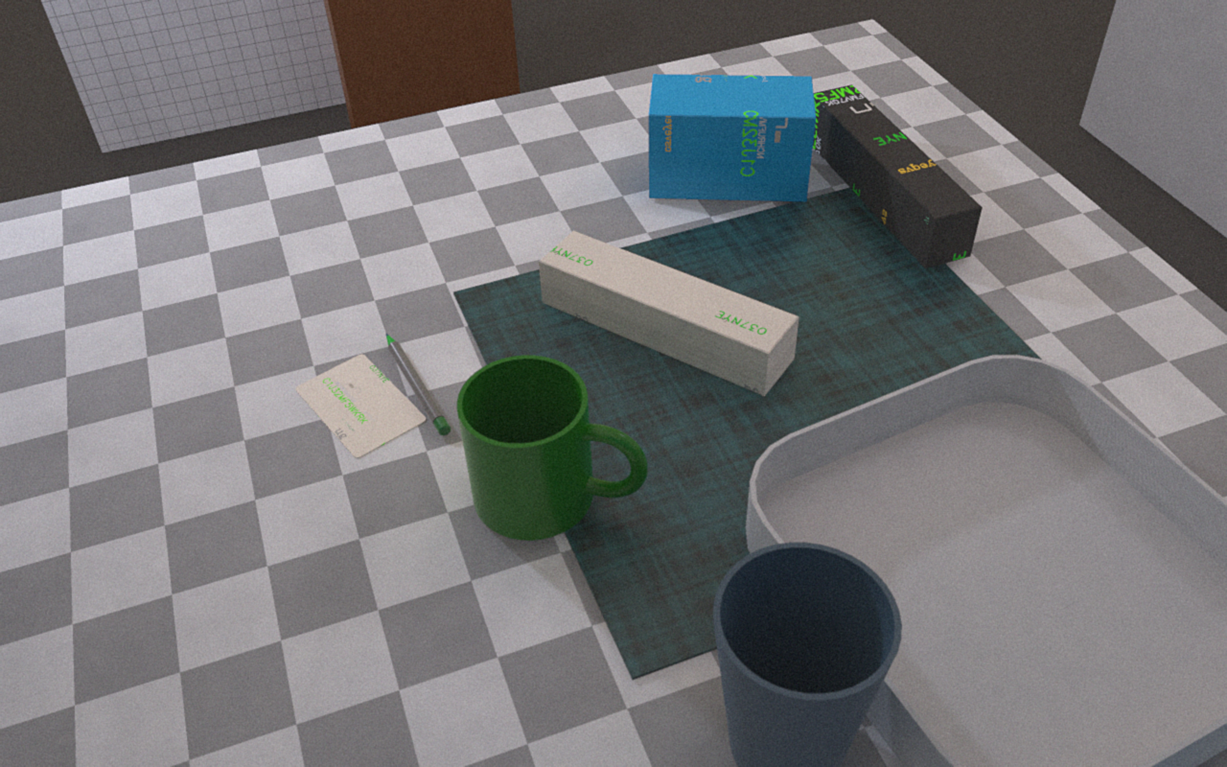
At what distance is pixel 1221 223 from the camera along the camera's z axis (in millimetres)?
1862

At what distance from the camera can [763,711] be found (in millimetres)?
483

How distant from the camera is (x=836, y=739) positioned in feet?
1.64

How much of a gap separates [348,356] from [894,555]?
15.60 inches

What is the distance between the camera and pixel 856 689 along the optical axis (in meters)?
0.46

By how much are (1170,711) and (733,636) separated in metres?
0.23

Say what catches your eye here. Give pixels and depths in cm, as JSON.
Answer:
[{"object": "card", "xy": [359, 406], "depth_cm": 75.0}, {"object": "cup", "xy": [804, 647], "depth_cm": 55.8}]

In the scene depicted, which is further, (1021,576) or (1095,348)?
(1095,348)

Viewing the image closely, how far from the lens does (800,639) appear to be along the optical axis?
21.85 inches

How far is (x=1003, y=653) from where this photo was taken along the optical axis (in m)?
0.59

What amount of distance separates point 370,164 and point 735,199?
318 mm

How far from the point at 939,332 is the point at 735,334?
0.523 feet

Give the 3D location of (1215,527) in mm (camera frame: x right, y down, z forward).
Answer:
(337, 81, 625)

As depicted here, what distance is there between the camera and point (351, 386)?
0.76 m

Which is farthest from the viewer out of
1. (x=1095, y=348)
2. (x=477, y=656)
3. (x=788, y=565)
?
(x=1095, y=348)

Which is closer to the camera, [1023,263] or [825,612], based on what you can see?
[825,612]

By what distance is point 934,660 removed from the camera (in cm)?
59.2

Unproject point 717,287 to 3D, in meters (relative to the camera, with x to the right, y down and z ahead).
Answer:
(0.071, -0.066, 0.764)
